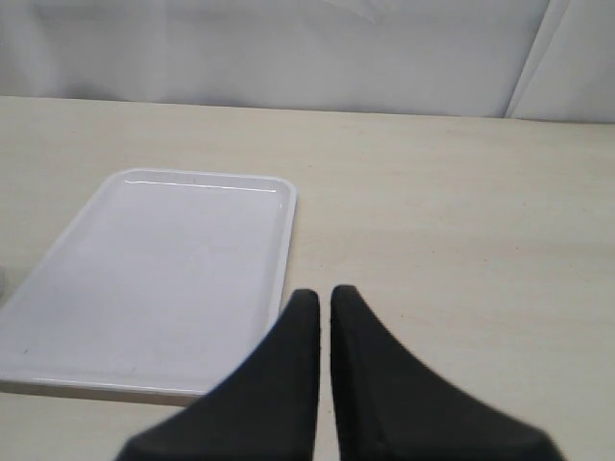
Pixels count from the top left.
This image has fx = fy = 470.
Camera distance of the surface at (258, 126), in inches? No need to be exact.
26

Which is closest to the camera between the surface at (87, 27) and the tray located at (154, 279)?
tray located at (154, 279)

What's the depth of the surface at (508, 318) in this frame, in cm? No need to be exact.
40

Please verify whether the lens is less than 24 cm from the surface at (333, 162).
No

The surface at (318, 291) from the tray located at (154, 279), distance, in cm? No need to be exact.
14

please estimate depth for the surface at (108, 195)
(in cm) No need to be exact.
50

